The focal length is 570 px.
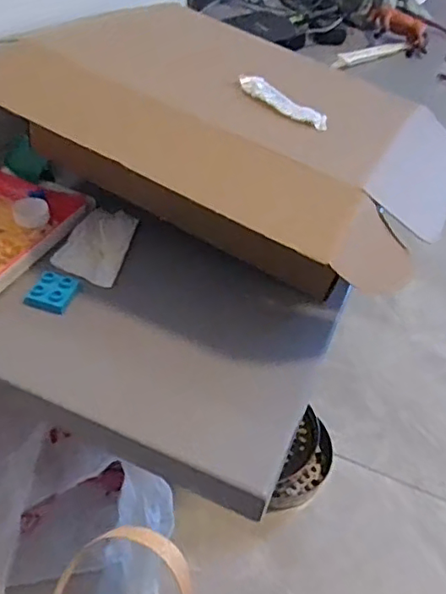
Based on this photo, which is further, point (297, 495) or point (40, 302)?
point (297, 495)

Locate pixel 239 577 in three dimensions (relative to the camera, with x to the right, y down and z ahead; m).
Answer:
(0.019, 0.310, 0.641)

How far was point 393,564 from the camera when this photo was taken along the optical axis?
0.66m

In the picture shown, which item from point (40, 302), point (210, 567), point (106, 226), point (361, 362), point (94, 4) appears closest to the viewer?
point (40, 302)

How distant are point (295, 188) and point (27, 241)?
0.23m

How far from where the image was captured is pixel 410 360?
87.7cm

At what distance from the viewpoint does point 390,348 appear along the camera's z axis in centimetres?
88.4

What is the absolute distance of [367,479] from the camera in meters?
0.72

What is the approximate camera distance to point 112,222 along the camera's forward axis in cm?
54.3

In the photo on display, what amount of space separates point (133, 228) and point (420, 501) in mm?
490

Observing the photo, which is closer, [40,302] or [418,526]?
[40,302]

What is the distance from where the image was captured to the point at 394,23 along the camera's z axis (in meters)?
0.89

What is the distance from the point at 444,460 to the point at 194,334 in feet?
1.47

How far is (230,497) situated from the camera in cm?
38.9

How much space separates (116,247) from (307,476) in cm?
38.6

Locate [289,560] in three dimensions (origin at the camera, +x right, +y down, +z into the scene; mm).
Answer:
(77, 302, 661)

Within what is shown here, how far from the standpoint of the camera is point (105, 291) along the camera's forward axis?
0.49m

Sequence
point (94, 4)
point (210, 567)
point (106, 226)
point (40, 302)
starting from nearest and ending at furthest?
point (40, 302), point (106, 226), point (210, 567), point (94, 4)

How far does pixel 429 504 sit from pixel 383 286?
41.0 cm

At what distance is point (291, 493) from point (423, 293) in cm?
45.5

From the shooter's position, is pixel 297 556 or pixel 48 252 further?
pixel 297 556

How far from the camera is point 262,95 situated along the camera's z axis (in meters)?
0.50

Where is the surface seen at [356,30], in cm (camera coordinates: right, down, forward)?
(22.3, -44.7, 93.3)
